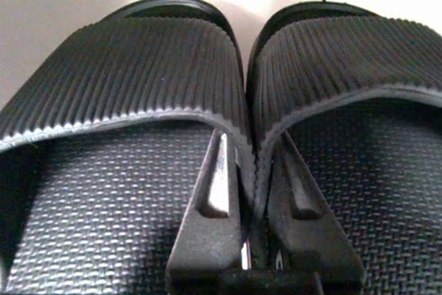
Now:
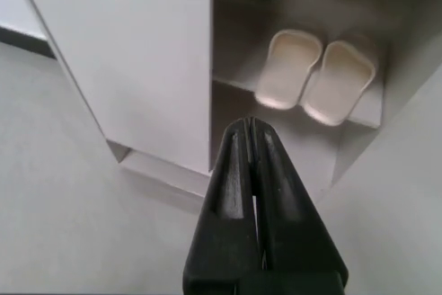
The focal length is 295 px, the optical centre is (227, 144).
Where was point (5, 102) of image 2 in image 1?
out of view
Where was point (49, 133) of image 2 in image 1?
out of view
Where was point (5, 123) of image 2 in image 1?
out of view
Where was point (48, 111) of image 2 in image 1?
out of view
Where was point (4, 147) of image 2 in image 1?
out of view
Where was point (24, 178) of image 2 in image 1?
out of view
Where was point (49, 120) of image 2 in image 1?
out of view
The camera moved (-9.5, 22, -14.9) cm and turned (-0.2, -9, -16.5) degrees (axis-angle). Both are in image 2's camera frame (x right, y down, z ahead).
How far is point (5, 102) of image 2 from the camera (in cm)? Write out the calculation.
In image 1: out of view, so can't triangulate
Depth by eye: about 93.9 cm
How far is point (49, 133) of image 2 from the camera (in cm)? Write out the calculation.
In image 1: out of view, so can't triangulate
Depth by eye: about 87.9 cm
